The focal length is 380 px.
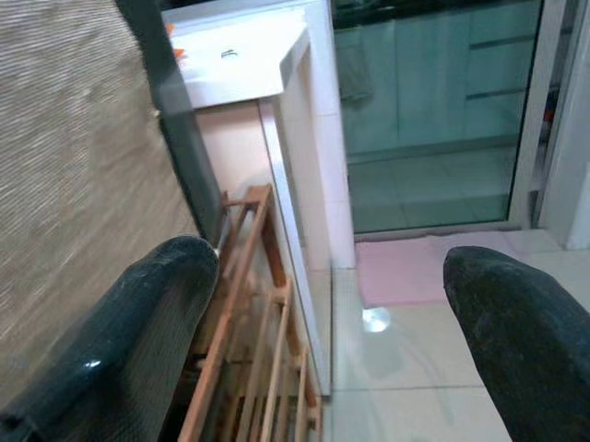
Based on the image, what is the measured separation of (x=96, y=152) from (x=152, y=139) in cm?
6.7

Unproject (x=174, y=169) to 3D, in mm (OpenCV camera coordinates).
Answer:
(-99, -41, 303)

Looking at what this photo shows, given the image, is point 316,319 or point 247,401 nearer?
point 247,401

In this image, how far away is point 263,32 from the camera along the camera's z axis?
0.87 m

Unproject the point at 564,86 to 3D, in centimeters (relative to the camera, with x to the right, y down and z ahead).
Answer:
(72.8, -36.8, 101.8)

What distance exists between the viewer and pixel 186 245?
90 mm

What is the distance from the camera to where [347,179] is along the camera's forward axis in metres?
1.08

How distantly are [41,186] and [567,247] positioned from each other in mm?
1348

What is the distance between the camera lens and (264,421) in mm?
461

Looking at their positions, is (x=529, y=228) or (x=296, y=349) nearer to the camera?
(x=296, y=349)

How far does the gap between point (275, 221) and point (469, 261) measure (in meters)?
0.49

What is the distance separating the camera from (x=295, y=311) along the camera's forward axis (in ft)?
2.28

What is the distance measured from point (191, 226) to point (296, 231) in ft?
0.96

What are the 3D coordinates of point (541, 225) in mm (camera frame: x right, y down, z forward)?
(798, 14, 1222)

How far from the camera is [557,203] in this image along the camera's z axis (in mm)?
1137

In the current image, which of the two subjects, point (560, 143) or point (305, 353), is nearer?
point (305, 353)

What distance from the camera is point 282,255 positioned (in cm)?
61.9

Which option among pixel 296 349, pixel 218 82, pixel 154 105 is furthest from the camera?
pixel 296 349

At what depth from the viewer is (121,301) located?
2.59 inches

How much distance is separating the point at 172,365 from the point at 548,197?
136.5cm

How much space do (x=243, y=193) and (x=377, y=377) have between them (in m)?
0.62

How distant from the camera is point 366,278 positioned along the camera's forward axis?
1.17 meters

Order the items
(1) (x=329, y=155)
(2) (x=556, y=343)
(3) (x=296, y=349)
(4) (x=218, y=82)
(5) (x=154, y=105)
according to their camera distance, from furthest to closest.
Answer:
(1) (x=329, y=155), (3) (x=296, y=349), (4) (x=218, y=82), (5) (x=154, y=105), (2) (x=556, y=343)
